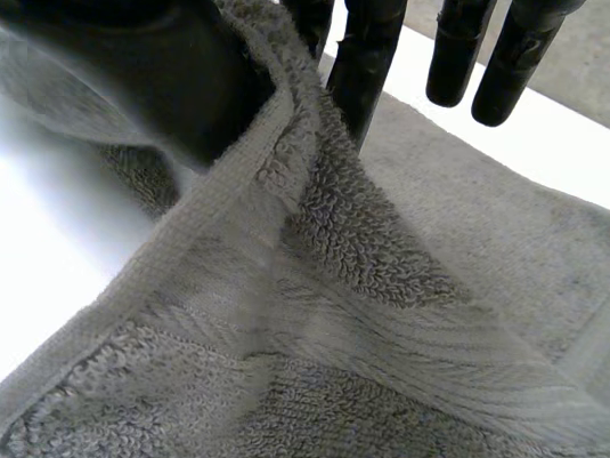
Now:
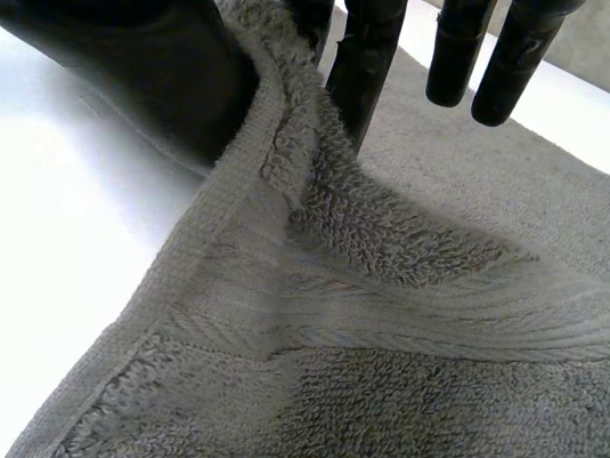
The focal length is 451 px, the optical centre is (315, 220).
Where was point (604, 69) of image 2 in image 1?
[562, 84]
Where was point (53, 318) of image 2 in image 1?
[5, 347]
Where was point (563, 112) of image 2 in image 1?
[521, 127]
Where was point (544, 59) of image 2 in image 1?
hidden
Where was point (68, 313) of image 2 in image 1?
[21, 342]
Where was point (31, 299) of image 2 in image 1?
out of view
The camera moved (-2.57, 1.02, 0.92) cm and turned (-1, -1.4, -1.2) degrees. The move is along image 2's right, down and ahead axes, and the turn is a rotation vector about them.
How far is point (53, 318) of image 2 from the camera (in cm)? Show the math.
Same point in image 1: (5, 347)
Lens distortion: small
Without the rotation = (5, 347) rotated by (1, 1.4, 1.2) degrees = (20, 330)
Parallax in x = 20 − 53 = -33 px
Pixels from centre = 20 − 315 = -295 px
Depth = (focal length × move right − pixels from centre × move ahead) ÷ parallax = (451 × (-2.57) − (-295) × 0.92) ÷ (-33) = (-1159.07 − (-271.4)) ÷ (-33) = -887.67 ÷ (-33) = 26.9 cm
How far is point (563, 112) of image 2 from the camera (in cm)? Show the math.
Same point in image 1: (521, 127)
Lens distortion: small
Without the rotation = (521, 127) rotated by (1, 1.4, 1.2) degrees = (537, 122)
Parallax in x = 537 − 563 = -26 px
Pixels from centre = 537 − 315 = 222 px
Depth = (focal length × move right − pixels from centre × move ahead) ÷ parallax = (451 × (-2.57) − 222 × 0.92) ÷ (-26) = (-1159.07 − 204.24) ÷ (-26) = -1363.31 ÷ (-26) = 52.4 cm
